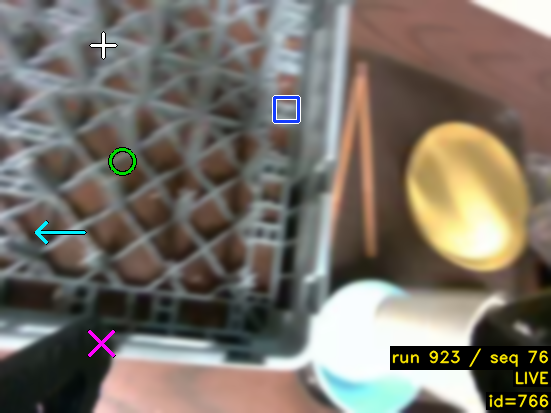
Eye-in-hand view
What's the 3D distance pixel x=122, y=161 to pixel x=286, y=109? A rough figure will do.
around 17 cm

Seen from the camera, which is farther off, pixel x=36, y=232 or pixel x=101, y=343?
pixel x=36, y=232

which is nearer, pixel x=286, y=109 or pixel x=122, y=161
pixel x=122, y=161

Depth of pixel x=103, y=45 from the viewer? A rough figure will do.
around 36 cm

